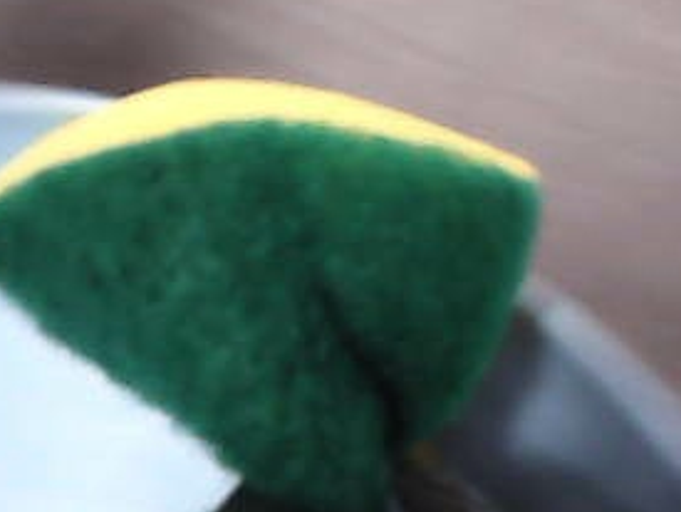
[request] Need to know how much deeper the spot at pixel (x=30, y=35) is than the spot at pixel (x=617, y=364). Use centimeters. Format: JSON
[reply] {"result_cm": 4.4}
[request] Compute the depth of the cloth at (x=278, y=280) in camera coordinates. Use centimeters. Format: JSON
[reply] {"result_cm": 11.1}
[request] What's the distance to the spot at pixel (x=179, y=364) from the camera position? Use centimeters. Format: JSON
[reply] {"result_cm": 11.0}
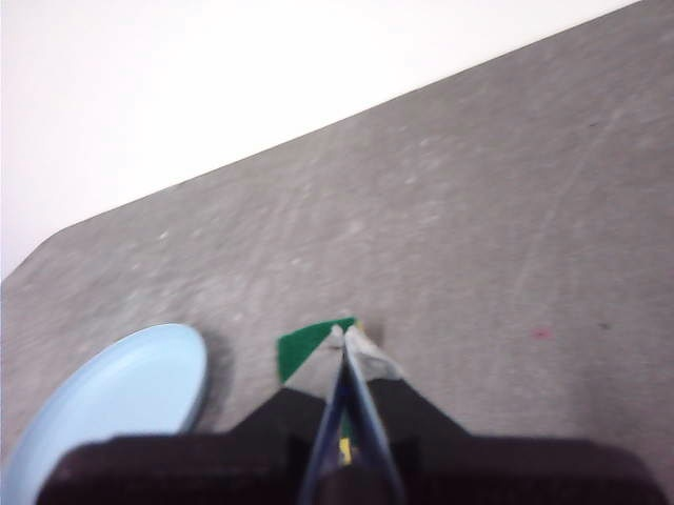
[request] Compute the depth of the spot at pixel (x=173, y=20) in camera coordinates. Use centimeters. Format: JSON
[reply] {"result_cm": 72.8}
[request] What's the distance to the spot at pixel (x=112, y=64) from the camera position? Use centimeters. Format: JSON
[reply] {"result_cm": 78.3}
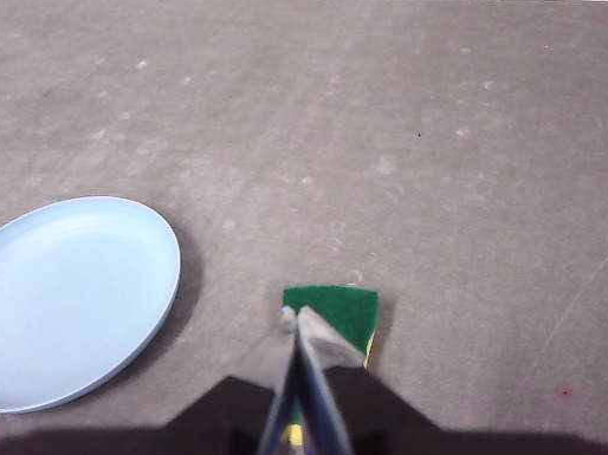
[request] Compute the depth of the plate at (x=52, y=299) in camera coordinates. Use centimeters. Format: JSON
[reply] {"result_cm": 43.4}
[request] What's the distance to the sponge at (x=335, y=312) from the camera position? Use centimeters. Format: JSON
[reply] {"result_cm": 35.5}
